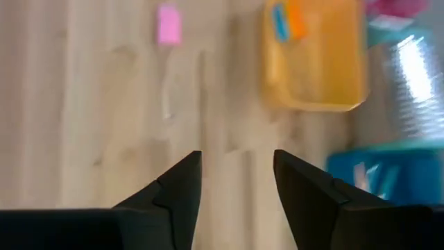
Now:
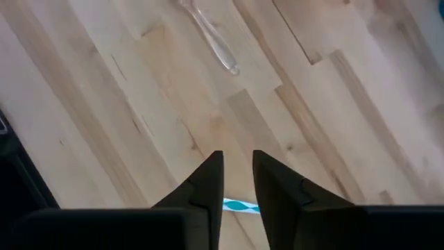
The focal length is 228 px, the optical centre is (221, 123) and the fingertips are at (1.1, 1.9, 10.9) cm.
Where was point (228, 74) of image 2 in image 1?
[163, 121]
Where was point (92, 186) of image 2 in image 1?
out of view
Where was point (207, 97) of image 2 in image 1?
[134, 129]
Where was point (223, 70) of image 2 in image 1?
[161, 116]
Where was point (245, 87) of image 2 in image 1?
[169, 137]
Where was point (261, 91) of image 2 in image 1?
[180, 149]
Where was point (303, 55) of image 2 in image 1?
[225, 140]
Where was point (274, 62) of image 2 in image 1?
[203, 133]
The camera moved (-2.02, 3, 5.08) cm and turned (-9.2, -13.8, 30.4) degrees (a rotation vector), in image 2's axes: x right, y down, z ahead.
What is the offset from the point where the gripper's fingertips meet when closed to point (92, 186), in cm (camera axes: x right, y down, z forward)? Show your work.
Same point in image 1: out of view, so can't triangulate
Depth ~ 28.2 cm
Right of the camera ~ -16.2 cm
Down from the camera ~ 7.8 cm
From the fingertips = (right, down, depth) - fingertips = (-16.2, 7.8, 28.2) - (1.1, 1.9, 10.9) = (-17.3, 5.9, 17.3) cm
Between the fingers? no
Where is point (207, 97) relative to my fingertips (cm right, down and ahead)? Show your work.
Same point in image 1: (134, 129)
Lens distortion: small
Without the rotation = (134, 129) rotated by (9.2, 13.8, -30.4) degrees = (195, 121)
Parallax in y = 121 - 97 = 24 px
Pixels from centre = 121 - 123 = -2 px
Depth = (focal length * move down - pixels from centre * move ahead) / parallax = (228 * 3 - (-2) * 5.08) / 24 = (684 - (-10.16)) / 24 = 694.16 / 24 = 28.9 cm
Right of the camera = (x - centre x) * depth / focal length = (207 - 221) * 28.9 / 228 = -1.8 cm
Down from the camera = (y - centre y) * depth / focal length = (97 - 123) * 28.9 / 228 = -3.3 cm
From the fingertips = (right, down, depth) - fingertips = (-1.8, -3.3, 28.9) - (1.1, 1.9, 10.9) = (-2.9, -5.2, 18.0) cm
Between the fingers? no
